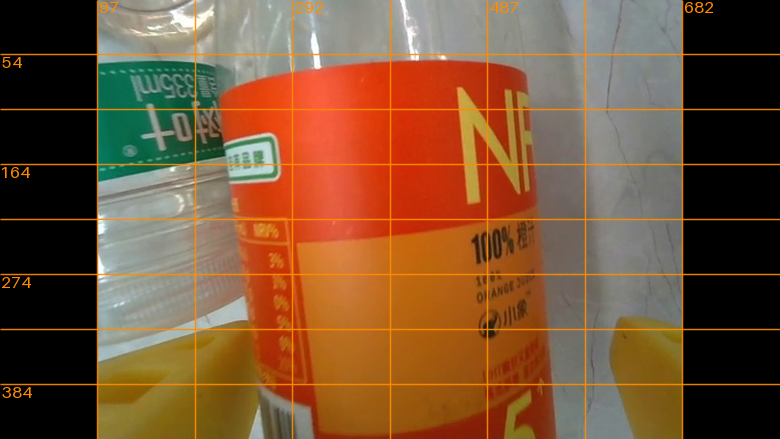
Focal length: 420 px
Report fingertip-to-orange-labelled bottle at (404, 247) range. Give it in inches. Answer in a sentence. It's 2 inches.
